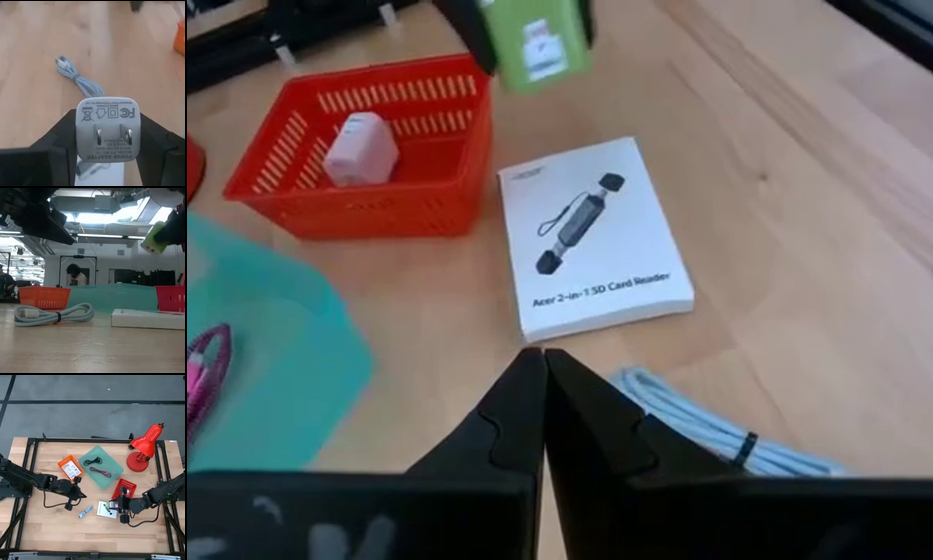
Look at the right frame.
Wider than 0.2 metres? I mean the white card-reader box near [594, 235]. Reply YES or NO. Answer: NO
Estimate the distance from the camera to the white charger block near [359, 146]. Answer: 0.316 metres
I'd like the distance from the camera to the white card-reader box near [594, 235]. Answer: 0.268 metres
